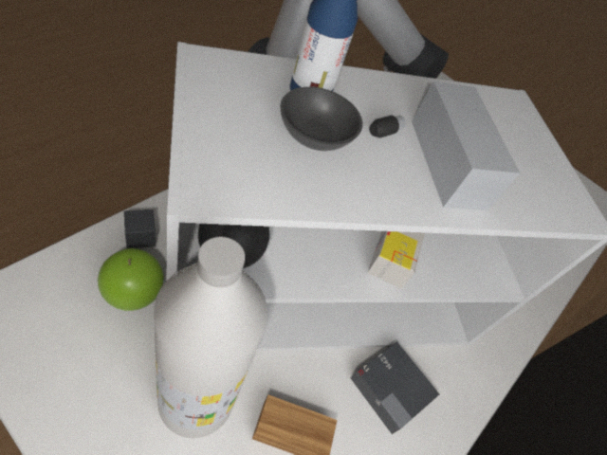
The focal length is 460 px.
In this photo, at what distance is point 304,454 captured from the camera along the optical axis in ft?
1.702

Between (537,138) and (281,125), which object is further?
(537,138)

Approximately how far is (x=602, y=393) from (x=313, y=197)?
73.6 cm

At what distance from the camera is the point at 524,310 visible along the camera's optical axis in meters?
0.739

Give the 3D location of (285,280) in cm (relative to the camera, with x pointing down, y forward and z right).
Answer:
(5.7, 49.8, -1.9)

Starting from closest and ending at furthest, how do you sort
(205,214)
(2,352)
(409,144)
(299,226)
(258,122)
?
(205,214), (299,226), (258,122), (409,144), (2,352)

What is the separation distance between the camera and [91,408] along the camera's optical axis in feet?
1.674

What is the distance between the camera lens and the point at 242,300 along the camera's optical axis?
327mm

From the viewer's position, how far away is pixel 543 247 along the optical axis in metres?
0.536

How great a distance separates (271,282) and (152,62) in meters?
1.669

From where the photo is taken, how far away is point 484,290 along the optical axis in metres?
0.555

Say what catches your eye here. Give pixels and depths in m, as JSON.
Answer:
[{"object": "block", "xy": [463, 147], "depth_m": 0.398}, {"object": "plug", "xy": [387, 126], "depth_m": 0.449}, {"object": "box", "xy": [395, 387], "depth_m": 0.577}, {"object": "bowl", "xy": [320, 118], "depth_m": 0.451}]

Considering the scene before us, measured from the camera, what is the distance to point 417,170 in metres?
0.447

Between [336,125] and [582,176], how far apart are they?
31.37 inches

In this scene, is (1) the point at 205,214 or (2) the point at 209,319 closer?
(2) the point at 209,319

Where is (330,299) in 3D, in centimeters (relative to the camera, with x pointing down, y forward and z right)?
(7.7, 49.7, 2.9)

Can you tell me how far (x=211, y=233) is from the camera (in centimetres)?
44.0

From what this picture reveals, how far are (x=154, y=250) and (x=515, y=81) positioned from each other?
2.445m
